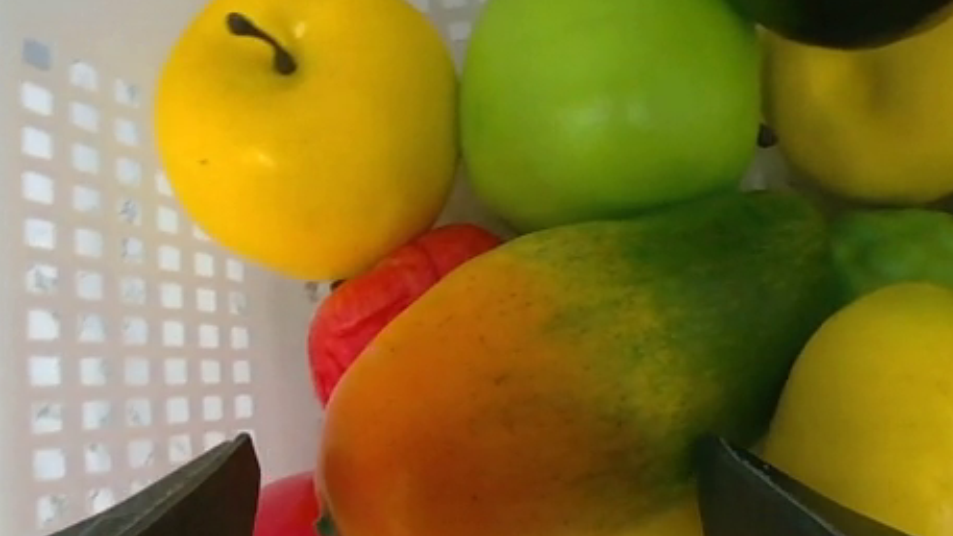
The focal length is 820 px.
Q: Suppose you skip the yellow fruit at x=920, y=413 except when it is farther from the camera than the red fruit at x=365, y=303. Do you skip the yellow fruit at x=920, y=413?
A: yes
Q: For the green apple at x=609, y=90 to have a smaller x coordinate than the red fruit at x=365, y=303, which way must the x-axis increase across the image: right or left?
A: left
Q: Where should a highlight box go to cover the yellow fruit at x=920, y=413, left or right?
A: right
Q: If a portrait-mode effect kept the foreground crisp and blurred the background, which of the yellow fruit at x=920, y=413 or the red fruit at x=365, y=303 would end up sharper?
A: the yellow fruit
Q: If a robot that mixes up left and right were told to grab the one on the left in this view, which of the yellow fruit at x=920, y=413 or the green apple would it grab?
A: the yellow fruit
